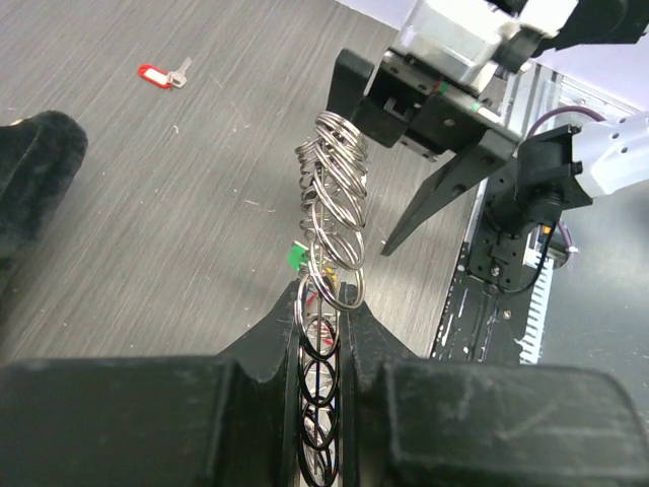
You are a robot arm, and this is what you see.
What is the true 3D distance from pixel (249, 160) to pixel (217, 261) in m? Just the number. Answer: 0.138
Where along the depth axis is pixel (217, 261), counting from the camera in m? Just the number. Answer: 0.455
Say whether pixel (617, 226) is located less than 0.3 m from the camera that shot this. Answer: no
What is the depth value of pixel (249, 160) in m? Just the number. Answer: 0.506
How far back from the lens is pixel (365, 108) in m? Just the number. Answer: 0.284
